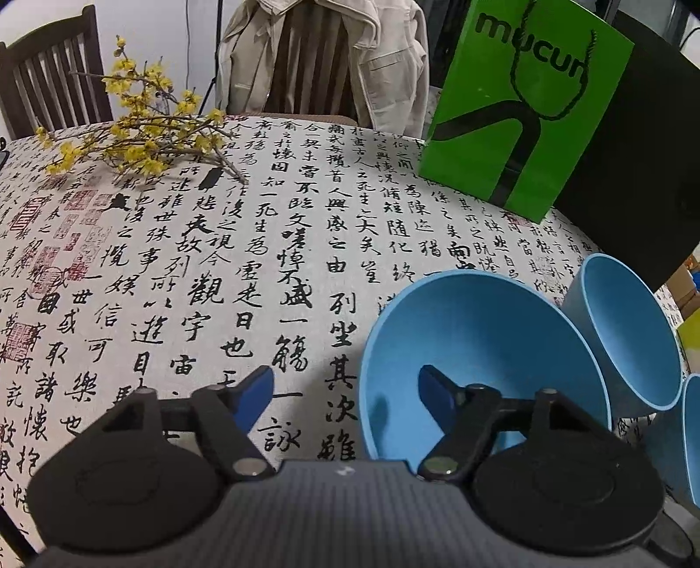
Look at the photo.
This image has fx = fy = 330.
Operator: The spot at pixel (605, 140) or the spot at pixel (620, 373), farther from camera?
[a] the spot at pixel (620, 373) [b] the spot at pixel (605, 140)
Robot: b
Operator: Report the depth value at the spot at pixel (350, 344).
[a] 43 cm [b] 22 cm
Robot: b
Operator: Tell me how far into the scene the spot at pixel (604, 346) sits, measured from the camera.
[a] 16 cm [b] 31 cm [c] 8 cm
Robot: a
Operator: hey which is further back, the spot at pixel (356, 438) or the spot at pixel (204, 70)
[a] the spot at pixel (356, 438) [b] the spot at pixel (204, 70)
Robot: b
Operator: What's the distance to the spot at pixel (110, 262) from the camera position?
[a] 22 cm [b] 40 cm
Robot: a
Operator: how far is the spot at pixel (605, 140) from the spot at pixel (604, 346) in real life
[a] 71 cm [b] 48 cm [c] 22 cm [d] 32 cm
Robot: d
